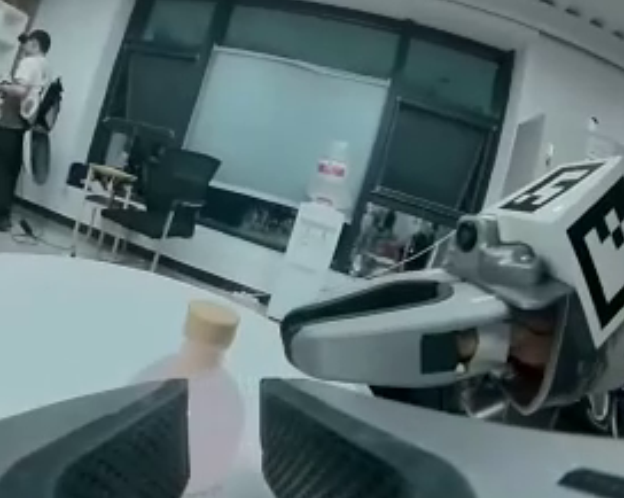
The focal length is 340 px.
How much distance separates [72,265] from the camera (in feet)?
1.355

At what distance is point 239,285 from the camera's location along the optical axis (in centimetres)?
272.7

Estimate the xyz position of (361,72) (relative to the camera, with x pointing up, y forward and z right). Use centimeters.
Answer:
(149.3, 278.5, 47.0)

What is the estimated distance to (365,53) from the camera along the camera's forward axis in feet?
9.072

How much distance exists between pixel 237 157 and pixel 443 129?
1753 millimetres

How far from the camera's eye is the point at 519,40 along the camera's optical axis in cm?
242.8

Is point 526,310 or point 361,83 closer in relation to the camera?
point 526,310

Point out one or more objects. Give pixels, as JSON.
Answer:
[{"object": "jar", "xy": [212, 327]}]

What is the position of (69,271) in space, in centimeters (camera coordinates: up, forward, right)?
(-3.9, 39.8, -32.6)

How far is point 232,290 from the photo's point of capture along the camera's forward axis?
272.5 centimetres

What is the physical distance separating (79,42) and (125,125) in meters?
0.961

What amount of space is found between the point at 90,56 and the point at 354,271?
307.0 cm

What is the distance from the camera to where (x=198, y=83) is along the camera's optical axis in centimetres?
278.0

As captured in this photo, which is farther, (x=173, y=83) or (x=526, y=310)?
(x=173, y=83)

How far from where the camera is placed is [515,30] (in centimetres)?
234.7

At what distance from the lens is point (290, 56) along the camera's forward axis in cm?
279.5

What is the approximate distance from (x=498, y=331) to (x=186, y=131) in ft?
10.339
